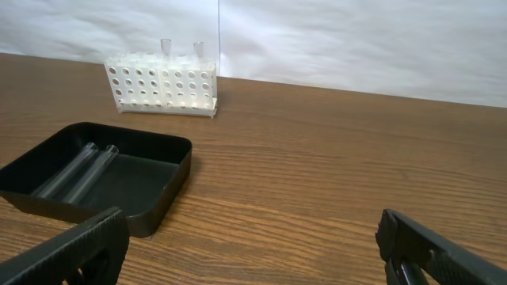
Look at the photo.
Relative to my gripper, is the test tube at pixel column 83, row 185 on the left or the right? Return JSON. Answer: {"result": "left"}
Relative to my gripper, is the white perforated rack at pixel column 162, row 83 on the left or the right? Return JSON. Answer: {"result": "left"}
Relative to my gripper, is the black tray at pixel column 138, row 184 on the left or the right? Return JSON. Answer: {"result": "left"}
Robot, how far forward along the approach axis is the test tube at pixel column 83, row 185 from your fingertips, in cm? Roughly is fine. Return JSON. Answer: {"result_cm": 16}
